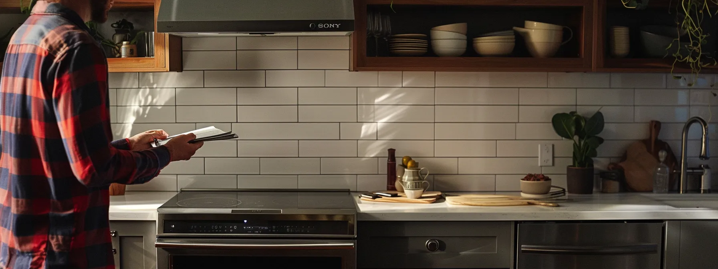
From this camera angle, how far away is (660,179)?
9.27 ft

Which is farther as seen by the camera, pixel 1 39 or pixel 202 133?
pixel 1 39

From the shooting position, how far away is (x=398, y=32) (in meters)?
2.64

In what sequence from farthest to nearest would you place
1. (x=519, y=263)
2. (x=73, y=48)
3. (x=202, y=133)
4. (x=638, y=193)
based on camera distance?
(x=638, y=193) → (x=519, y=263) → (x=202, y=133) → (x=73, y=48)

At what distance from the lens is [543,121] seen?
2.92 metres

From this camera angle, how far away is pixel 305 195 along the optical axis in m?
2.77

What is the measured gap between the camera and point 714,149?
2.98 metres

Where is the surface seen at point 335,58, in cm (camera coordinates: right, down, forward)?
(-11, -36, 287)

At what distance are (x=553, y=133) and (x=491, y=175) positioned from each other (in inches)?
14.2

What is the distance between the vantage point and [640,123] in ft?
9.64

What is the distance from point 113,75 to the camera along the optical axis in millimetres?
2893

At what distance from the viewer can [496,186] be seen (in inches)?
116

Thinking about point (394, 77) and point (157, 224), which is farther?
point (394, 77)

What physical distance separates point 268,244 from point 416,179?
2.33 ft

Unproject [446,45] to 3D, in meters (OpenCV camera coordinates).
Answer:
(0.37, -0.38, 2.60)

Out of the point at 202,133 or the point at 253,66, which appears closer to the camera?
the point at 202,133

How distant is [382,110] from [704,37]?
1.44 m

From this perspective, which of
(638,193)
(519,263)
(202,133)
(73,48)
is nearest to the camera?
(73,48)

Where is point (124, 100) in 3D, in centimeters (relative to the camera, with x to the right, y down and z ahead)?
(-111, -16, 289)

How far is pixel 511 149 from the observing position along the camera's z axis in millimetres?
2930

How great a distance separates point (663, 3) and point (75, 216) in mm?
2509

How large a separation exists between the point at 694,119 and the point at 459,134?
105cm

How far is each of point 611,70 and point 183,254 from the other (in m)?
1.91
